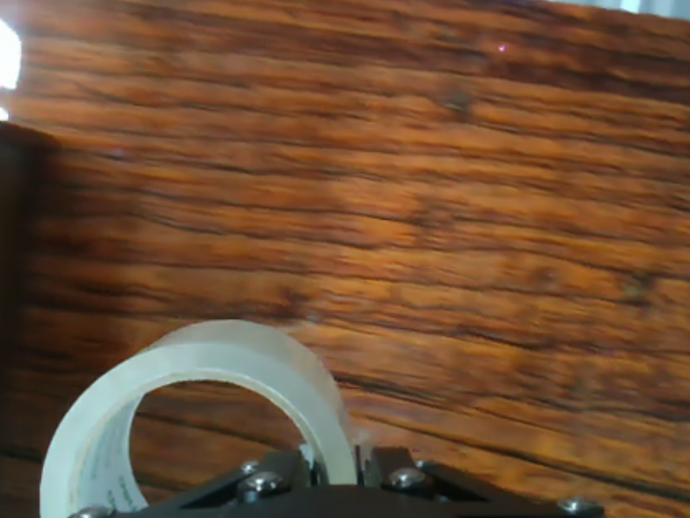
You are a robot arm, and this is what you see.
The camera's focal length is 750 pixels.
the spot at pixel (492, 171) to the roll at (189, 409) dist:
26.4 cm
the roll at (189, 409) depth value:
51.5 cm
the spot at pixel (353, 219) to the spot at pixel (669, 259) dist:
21.8 cm
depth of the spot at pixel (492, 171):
51.0 cm
